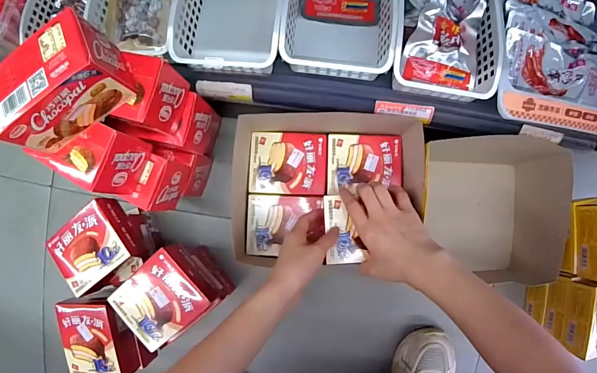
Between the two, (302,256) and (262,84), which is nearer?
(302,256)

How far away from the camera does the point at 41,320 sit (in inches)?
23.40

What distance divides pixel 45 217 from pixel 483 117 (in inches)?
28.91

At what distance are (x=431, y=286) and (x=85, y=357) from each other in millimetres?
426

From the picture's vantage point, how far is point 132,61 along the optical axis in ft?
1.126

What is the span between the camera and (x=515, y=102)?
1.228 feet

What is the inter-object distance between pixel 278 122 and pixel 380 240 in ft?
0.752

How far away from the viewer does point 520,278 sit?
1.742 feet

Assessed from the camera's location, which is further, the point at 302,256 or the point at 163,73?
the point at 302,256

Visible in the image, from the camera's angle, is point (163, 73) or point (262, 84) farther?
point (262, 84)

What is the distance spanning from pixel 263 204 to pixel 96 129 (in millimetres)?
263

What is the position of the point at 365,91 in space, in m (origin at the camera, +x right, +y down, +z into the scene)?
(0.080, -0.110, 0.440)

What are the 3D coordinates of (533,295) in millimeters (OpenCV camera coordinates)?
(401, 194, 556)

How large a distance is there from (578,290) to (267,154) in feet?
1.599

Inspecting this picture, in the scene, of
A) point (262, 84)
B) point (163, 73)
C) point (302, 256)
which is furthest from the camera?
point (262, 84)

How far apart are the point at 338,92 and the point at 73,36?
29.6cm

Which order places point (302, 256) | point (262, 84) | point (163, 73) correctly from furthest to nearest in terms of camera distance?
point (262, 84) → point (302, 256) → point (163, 73)

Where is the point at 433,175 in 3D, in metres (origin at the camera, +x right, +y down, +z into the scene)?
(0.237, -0.016, 0.654)

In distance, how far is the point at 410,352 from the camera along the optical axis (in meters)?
0.540

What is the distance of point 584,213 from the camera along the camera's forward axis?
1.421 ft

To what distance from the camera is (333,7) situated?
446 millimetres

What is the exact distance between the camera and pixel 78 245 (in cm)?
42.3

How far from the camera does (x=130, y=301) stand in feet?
1.372
